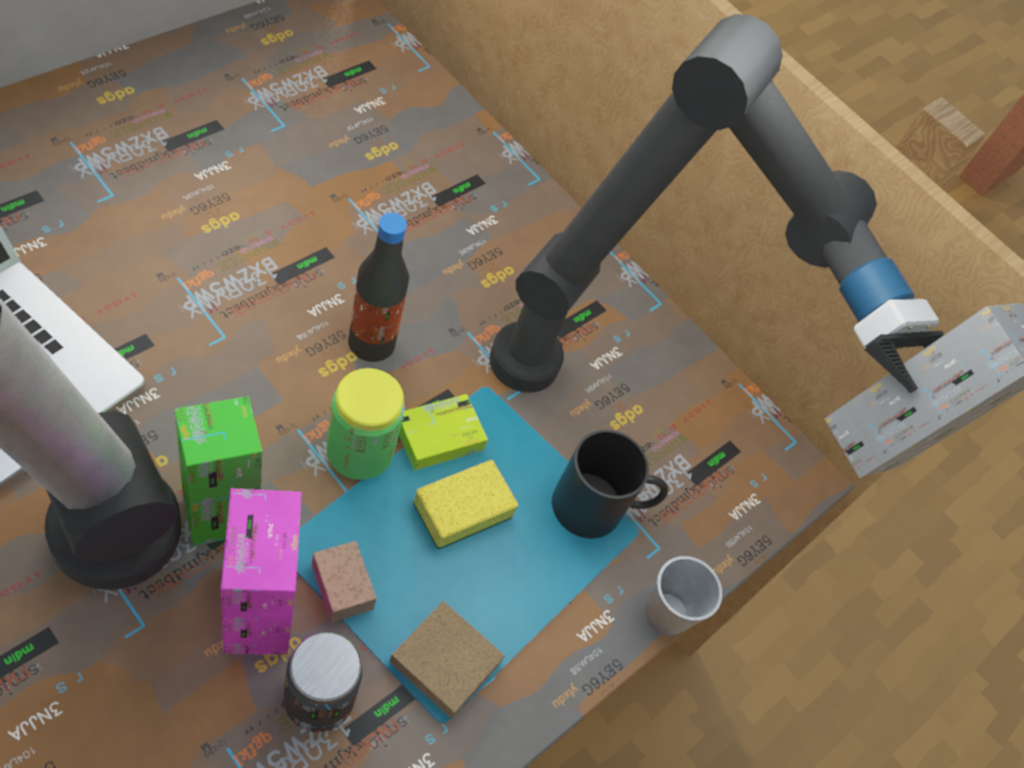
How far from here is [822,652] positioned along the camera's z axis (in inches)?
82.82

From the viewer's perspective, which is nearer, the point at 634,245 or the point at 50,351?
the point at 50,351

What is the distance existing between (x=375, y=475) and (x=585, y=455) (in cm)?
24.7

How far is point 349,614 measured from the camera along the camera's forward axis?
116.7 cm

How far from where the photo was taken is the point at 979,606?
87.93 inches

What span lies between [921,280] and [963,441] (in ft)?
4.47

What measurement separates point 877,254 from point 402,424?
561 mm

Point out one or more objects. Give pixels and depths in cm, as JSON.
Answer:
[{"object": "bottle", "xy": [380, 293], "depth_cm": 124.3}, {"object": "box", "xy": [941, 395], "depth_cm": 101.9}]

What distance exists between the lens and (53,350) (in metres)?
1.26

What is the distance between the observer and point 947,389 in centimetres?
101.4

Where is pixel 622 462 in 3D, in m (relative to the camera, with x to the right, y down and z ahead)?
(0.130, 0.092, 1.281)

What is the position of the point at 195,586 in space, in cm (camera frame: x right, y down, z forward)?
(-33.8, 21.6, 116.2)

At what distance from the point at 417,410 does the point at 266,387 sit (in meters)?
0.18

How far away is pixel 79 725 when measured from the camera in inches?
41.92

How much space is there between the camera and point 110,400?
124.4cm

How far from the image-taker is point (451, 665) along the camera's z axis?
1147 mm

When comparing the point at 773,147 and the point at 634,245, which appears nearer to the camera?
the point at 773,147

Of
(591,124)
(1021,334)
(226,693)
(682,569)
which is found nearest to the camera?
(1021,334)
